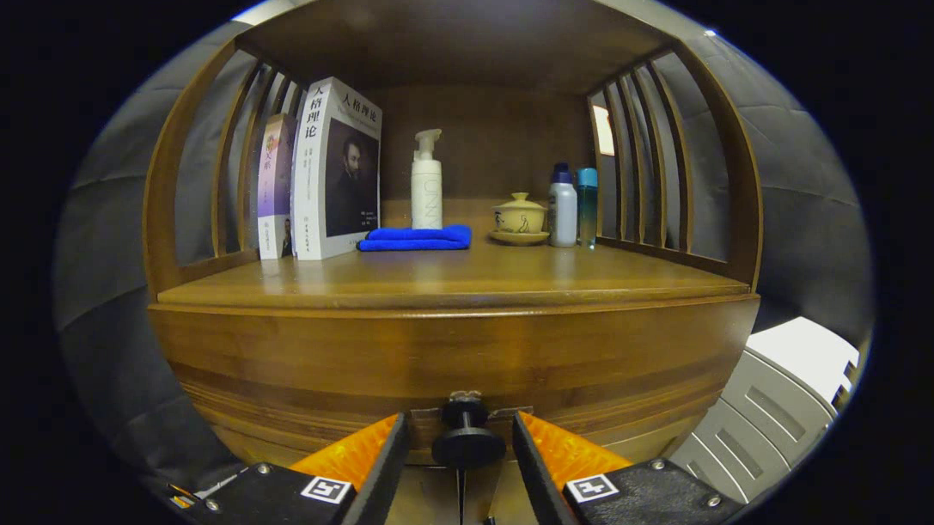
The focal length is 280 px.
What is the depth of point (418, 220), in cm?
43.7
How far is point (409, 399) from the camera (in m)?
0.145
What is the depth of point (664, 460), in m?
0.060
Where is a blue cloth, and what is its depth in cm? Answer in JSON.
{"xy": [415, 237], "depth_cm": 39.0}
